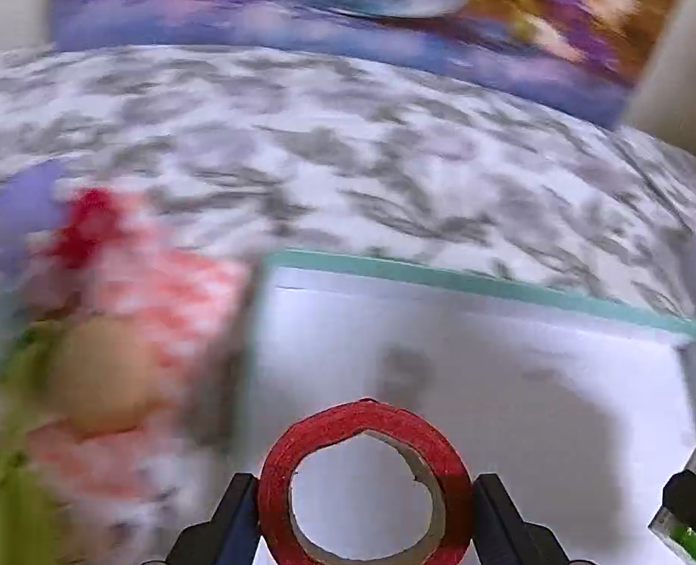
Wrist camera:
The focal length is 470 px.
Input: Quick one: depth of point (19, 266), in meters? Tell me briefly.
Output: In this image, the depth of point (19, 266) is roughly 0.20 m.
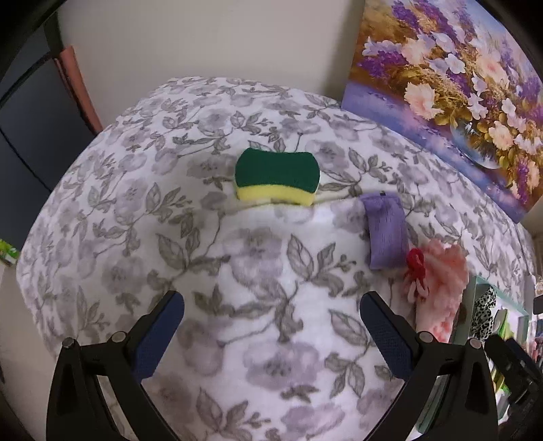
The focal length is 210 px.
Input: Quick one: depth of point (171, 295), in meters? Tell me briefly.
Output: In this image, the depth of point (171, 295) is roughly 0.10 m.
